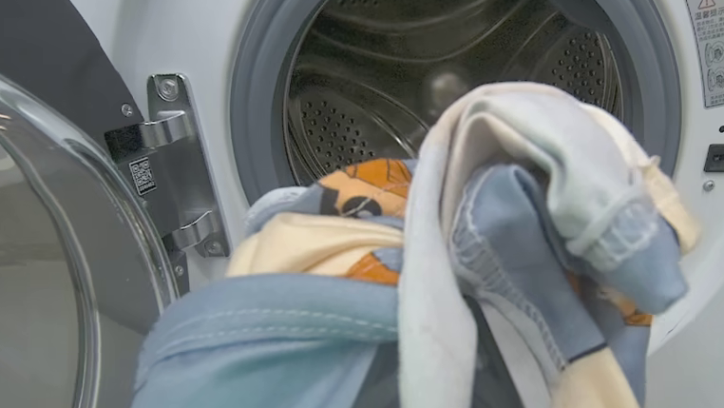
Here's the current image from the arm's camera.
Range to point <294, 32>?
Options: 4.4 cm | 8.4 cm | 31.4 cm | 16.3 cm
Answer: 31.4 cm
Who's farther from the camera here, point <13, 209> or point <649, 82>?
Options: point <649, 82> | point <13, 209>
Answer: point <649, 82>
Along the viewing direction, how far away is point <632, 55>?
Options: 63.3 cm | 28.6 cm | 42.5 cm
Answer: 28.6 cm
Find the distance between point <156, 157> and the camera.
Options: 32.0 cm | 18.2 cm
Answer: 32.0 cm
